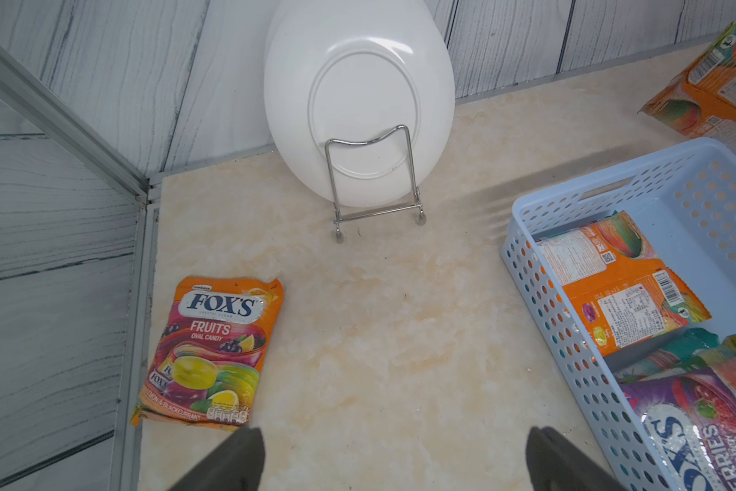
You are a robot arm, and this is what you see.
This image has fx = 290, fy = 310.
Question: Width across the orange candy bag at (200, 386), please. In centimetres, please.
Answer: 11.7

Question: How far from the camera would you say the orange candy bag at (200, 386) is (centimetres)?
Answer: 29.8

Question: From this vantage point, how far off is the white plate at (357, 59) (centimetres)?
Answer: 25.8

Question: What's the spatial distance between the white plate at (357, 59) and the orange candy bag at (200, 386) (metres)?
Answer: 0.336

